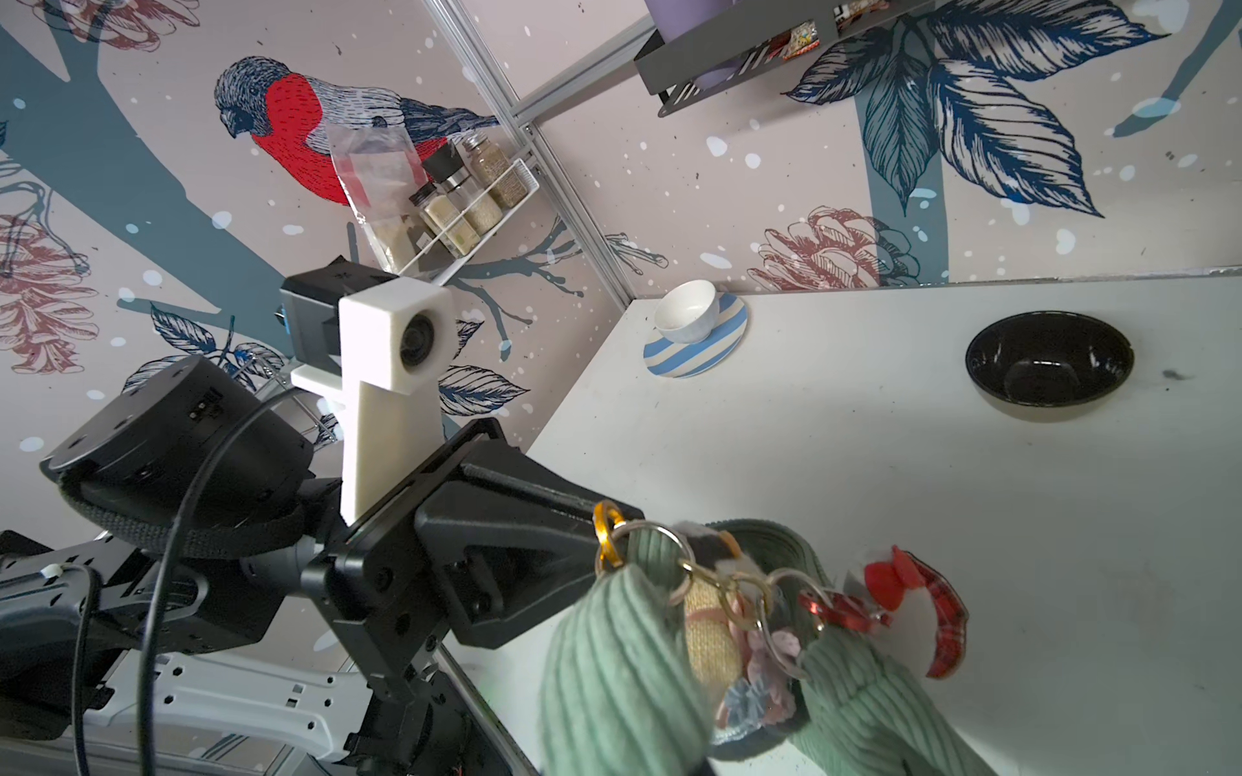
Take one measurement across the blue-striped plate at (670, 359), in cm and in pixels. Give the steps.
Physical size ≈ 19.6 cm
Edge pixels: (646, 366), (748, 315)
Size in pixels = √((748 - 646)² + (366 - 315)²) = 114 px
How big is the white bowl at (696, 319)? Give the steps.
Physical size ≈ 11.2 cm
Edge pixels: (686, 282), (686, 343)
Size in pixels = 343 - 282 = 61 px
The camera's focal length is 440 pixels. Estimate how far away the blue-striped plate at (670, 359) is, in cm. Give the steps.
Depth = focal length × physical size / size in pixels = 440 × 19.6 / 114 = 75.6 cm
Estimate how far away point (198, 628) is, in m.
0.20
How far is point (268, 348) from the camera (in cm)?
62.5
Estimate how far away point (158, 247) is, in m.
0.54
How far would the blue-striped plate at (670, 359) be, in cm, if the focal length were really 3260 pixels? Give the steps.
Depth = focal length × physical size / size in pixels = 3260 × 19.6 / 114 = 560.5 cm
